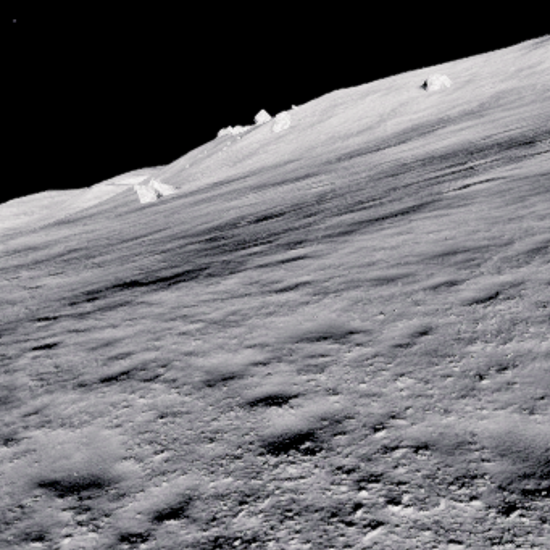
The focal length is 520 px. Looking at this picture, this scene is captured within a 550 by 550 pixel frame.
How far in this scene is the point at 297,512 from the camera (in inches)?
177

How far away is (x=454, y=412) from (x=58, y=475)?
4266 mm

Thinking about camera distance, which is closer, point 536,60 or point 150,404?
point 150,404

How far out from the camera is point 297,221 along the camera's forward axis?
20.7m

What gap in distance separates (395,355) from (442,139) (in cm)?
3661

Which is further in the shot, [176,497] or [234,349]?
[234,349]

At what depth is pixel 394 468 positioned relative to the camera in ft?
15.8

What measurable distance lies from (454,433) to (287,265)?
8654 millimetres

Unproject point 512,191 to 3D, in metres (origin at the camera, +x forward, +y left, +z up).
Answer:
(15.44, -6.33, 2.40)

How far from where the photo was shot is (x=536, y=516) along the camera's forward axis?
13.3ft

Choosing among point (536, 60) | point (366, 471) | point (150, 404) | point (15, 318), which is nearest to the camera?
point (366, 471)

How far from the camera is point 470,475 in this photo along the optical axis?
15.0ft

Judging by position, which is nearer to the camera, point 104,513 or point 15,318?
point 104,513

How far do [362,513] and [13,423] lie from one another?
5.63m

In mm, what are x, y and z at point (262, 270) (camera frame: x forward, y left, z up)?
(13756, 416, 165)

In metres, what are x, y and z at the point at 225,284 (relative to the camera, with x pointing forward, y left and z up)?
(13.21, 1.33, -0.22)

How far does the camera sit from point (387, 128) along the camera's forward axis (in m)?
65.3

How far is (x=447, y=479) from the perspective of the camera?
4.56 metres

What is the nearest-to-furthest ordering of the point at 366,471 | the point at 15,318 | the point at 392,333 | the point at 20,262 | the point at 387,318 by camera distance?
1. the point at 366,471
2. the point at 392,333
3. the point at 387,318
4. the point at 15,318
5. the point at 20,262

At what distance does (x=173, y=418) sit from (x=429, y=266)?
232 inches

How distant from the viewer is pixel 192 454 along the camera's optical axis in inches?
224

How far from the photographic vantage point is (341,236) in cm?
1548

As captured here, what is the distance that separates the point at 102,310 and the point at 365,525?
11.1m
